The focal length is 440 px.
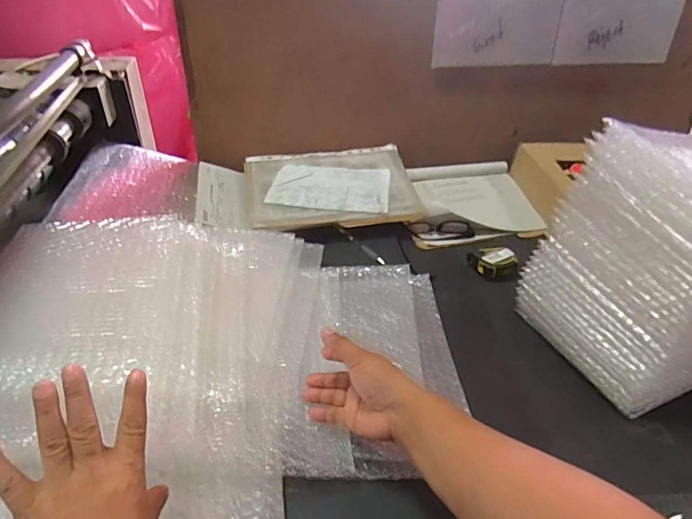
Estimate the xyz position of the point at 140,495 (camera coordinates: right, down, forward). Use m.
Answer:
(-0.142, 0.163, 0.299)

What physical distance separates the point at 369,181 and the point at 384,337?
14.02 inches

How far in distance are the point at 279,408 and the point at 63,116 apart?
52.1 centimetres

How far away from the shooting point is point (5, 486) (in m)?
0.268

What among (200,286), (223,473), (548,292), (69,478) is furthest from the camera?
(548,292)

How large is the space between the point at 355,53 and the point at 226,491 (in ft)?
2.636

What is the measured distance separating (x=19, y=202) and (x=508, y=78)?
86.9 centimetres

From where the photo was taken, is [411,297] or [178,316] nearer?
[178,316]

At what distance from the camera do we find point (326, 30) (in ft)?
2.794

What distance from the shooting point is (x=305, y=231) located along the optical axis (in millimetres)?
759

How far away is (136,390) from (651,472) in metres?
0.500

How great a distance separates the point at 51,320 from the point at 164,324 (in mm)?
107

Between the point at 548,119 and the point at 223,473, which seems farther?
the point at 548,119

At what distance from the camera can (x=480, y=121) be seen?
0.970m

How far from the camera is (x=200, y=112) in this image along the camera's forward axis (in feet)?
2.791

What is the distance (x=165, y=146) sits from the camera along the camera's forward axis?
1.311 meters

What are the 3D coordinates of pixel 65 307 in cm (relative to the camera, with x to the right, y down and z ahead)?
(-28.5, 4.9, 43.4)

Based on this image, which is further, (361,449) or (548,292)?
(548,292)

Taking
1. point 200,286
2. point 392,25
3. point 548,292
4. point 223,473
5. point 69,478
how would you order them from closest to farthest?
point 69,478
point 223,473
point 200,286
point 548,292
point 392,25

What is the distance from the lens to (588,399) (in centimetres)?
54.0

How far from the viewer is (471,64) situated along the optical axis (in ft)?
2.911

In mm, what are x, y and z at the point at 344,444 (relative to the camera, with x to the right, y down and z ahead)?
(-3, 190, 455)

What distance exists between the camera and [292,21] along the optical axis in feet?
2.743
